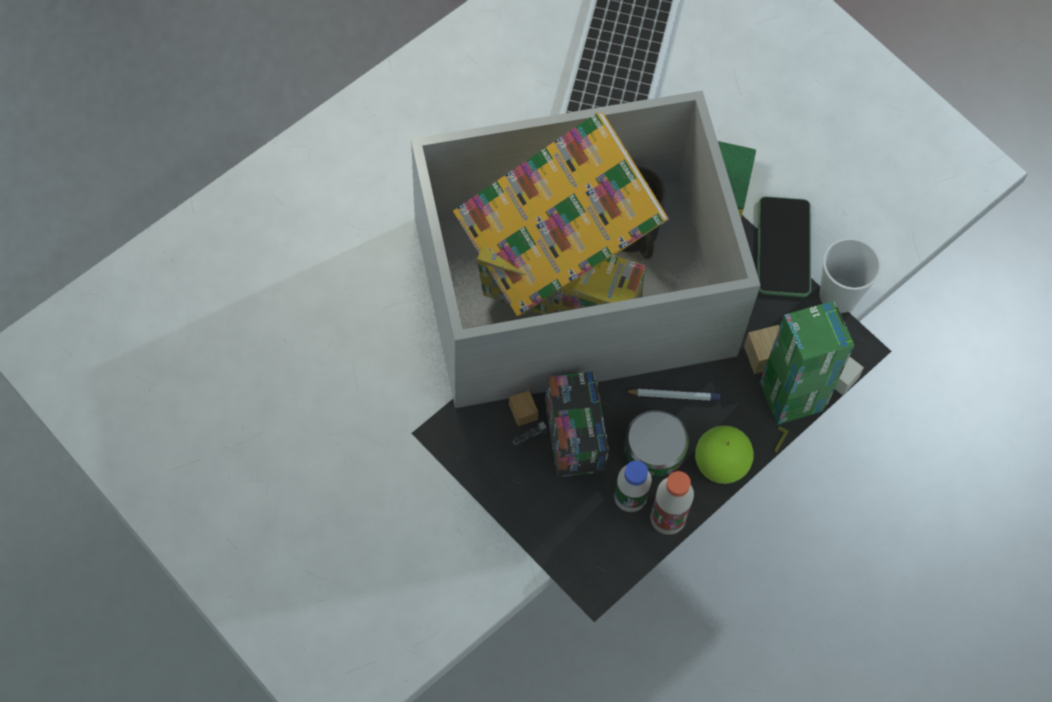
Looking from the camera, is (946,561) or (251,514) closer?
(251,514)

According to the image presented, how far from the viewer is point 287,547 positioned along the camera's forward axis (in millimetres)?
2441

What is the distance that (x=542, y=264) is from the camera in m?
2.411

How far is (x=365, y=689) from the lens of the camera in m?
2.365

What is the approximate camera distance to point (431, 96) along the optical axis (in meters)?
2.739

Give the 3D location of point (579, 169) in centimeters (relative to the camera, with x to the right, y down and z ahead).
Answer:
(6.9, -23.3, 237.5)

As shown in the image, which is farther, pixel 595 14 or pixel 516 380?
pixel 595 14

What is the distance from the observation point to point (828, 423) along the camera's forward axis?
10.831 feet

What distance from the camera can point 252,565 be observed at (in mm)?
2429

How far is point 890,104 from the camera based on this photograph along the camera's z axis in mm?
2758

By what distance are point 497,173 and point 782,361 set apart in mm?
475

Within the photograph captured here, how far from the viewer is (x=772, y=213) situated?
2664 mm

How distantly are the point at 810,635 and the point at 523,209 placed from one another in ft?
3.612

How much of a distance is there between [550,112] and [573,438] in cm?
55.8

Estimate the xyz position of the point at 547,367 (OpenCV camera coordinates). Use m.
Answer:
(0.029, 0.023, 2.473)

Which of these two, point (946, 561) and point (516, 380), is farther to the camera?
point (946, 561)

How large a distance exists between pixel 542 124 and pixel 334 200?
36.5 cm

